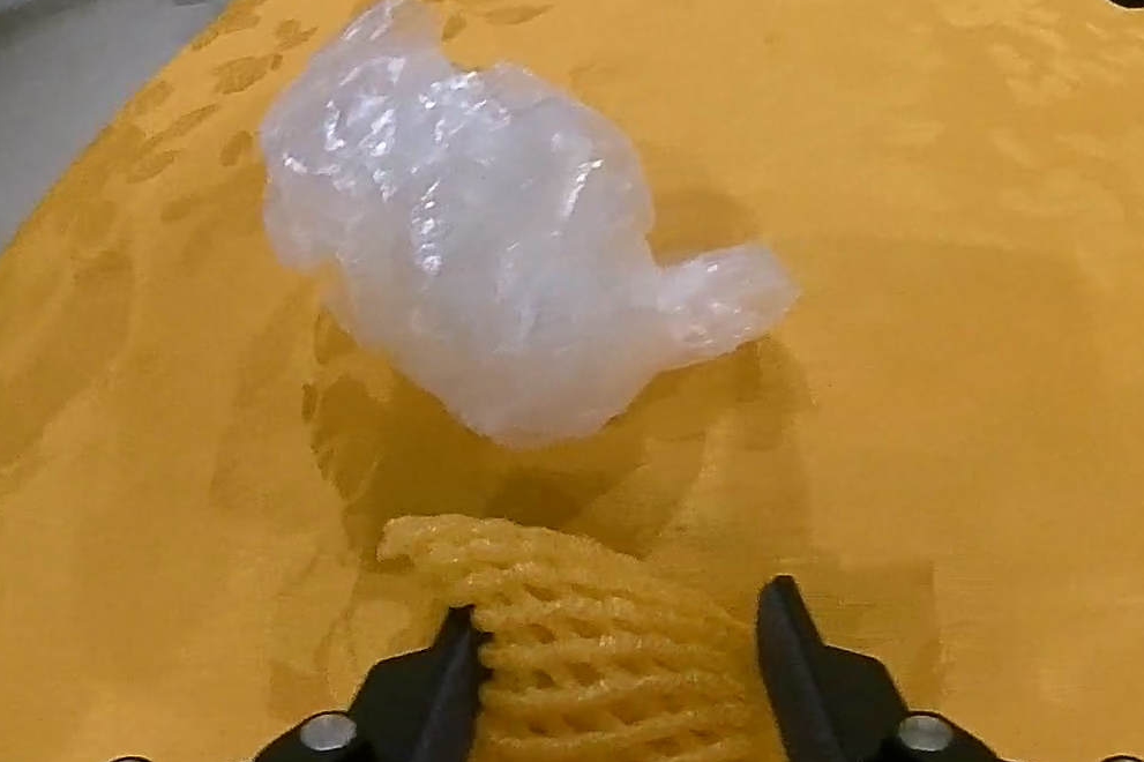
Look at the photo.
(1) The plastic bag at (476,217): how wide? Report lengths in cm.
Solution: 6.3
